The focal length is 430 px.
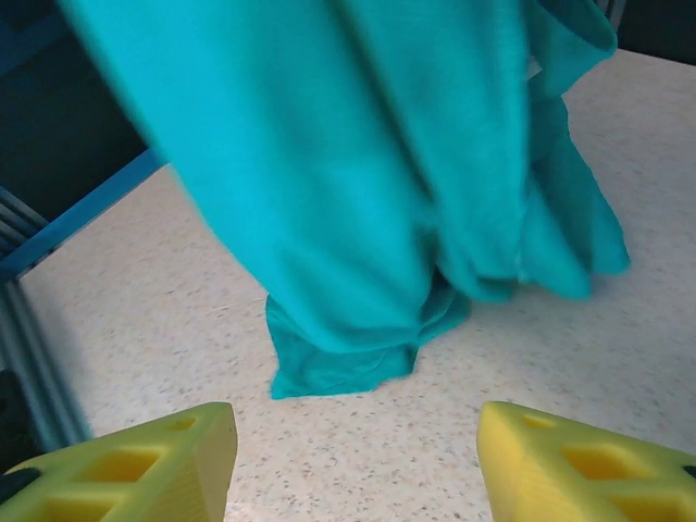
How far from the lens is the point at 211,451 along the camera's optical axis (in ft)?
0.263

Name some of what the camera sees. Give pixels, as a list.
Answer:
- shirt [359, 163]

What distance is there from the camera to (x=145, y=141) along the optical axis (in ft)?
2.135

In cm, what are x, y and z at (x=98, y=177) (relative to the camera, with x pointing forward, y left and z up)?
(63.2, 37.6, 13.1)

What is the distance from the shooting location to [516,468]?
74 mm

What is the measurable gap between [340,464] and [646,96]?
1.581 feet

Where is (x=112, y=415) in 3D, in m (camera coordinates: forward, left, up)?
(0.403, 0.226, -0.144)

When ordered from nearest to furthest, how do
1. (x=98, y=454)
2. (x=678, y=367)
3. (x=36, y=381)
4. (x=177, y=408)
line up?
(x=98, y=454) < (x=678, y=367) < (x=177, y=408) < (x=36, y=381)

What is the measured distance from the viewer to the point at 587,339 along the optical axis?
0.333 m

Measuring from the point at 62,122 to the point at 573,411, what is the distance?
0.674 meters

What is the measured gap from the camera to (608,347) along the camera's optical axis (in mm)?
326

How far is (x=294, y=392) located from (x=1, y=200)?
502 mm

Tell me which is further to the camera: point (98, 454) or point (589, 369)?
point (589, 369)

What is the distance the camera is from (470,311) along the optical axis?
0.370 meters

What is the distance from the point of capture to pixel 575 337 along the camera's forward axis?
33.6 cm

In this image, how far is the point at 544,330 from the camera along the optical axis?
13.61 inches

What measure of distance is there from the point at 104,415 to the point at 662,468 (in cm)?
45.8

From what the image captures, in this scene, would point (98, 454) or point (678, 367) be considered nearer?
point (98, 454)
